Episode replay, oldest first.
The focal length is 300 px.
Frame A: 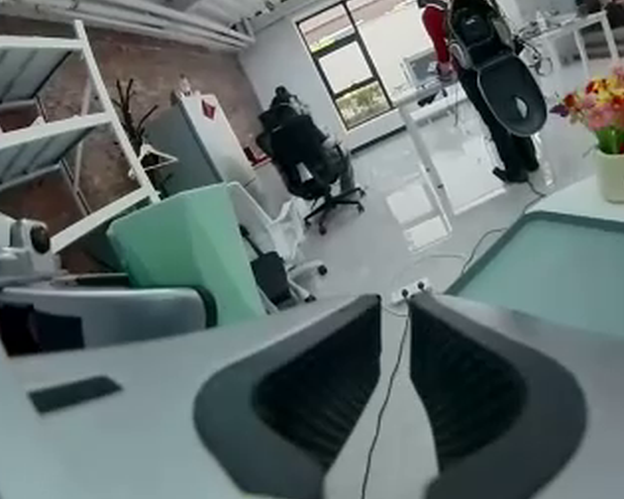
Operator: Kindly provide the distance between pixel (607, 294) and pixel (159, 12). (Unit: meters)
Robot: 3.43 m.
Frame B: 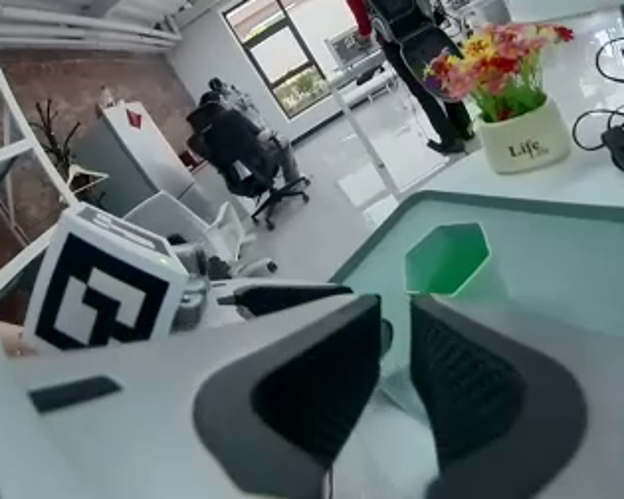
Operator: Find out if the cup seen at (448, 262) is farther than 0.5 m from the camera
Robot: No.
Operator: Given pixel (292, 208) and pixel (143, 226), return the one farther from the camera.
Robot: Pixel (292, 208).
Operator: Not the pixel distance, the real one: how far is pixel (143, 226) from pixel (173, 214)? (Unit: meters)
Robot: 0.18 m.
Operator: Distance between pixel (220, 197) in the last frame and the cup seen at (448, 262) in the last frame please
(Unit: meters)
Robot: 3.07 m.
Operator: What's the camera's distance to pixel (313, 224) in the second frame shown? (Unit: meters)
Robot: 2.21 m.
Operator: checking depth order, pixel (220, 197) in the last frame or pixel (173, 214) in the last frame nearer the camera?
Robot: Pixel (173, 214) in the last frame.
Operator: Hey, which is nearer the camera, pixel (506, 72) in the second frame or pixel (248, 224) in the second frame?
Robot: Pixel (506, 72) in the second frame.
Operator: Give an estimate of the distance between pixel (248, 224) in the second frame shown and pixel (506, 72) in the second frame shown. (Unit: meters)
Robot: 2.84 m.
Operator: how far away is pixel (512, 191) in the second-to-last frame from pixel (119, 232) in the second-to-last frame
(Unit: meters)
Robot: 1.97 m.
